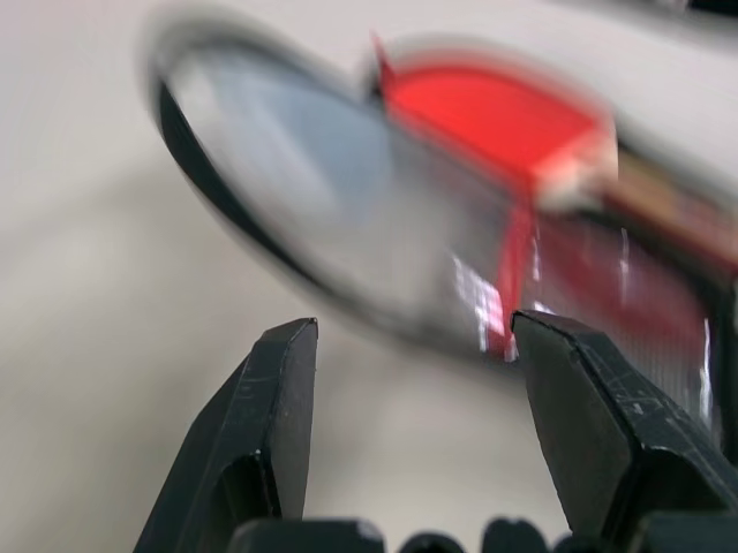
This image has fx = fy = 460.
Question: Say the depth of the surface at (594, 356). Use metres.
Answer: 0.073 m.

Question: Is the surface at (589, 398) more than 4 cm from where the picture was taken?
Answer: Yep.

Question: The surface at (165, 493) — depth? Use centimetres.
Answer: 5.7 cm.

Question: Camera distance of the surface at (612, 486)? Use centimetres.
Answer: 6.3 cm.

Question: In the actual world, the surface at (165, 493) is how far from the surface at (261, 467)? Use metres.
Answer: 0.012 m.

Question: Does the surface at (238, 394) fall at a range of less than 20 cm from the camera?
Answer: Yep.

